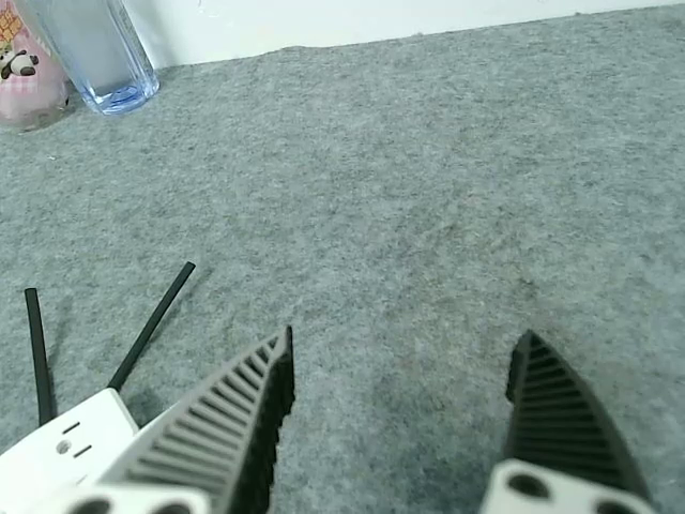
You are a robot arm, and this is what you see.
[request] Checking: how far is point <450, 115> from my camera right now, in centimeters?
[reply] 32.8 centimeters
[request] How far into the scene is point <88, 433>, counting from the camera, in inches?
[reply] 7.5 inches
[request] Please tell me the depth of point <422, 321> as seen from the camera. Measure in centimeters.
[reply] 22.7 centimeters
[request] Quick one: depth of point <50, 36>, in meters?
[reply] 0.354 meters
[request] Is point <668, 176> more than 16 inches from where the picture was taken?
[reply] no
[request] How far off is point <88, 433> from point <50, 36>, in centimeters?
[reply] 30.5 centimeters
